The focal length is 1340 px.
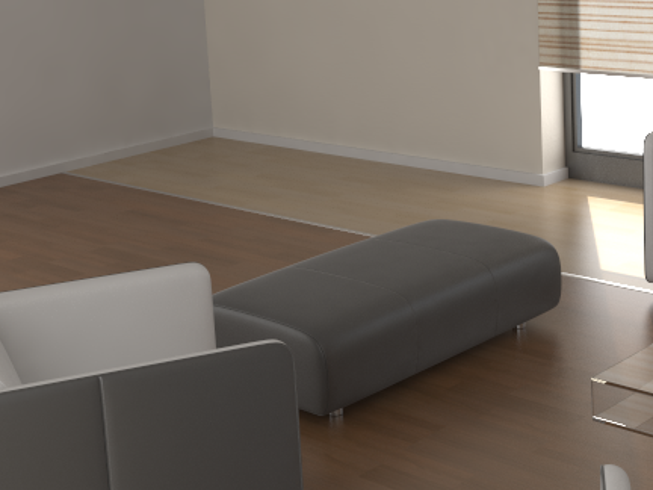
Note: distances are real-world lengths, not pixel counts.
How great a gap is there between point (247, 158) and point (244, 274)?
2432mm

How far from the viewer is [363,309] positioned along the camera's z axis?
4.38 metres

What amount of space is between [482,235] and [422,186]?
7.40ft

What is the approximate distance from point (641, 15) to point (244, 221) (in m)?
2.23

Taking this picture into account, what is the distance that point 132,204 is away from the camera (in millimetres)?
7304

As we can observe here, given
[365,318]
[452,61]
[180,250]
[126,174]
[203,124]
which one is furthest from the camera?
[203,124]

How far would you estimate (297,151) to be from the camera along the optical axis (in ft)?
27.5

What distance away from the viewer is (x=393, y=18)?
765cm

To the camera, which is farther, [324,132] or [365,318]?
[324,132]

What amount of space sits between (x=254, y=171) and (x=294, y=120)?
2.21 ft

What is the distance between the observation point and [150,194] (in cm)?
752

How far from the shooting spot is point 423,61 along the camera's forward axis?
7.57m

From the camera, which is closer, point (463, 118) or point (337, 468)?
point (337, 468)

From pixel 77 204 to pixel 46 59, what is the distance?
44.4 inches

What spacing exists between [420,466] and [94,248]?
115 inches

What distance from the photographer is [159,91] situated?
8649mm

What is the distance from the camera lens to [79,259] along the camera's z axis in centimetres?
634

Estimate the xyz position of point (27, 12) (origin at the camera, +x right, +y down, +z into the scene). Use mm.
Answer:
(-1763, -1368, 7853)

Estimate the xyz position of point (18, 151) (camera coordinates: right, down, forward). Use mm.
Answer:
(-1823, -554, 7970)

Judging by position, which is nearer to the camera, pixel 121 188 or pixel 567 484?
pixel 567 484

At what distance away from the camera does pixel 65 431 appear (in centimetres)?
305

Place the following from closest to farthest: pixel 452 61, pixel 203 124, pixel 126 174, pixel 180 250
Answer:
1. pixel 180 250
2. pixel 452 61
3. pixel 126 174
4. pixel 203 124

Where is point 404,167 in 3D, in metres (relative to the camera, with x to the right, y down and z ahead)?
(0.45, -0.45, 7.81)
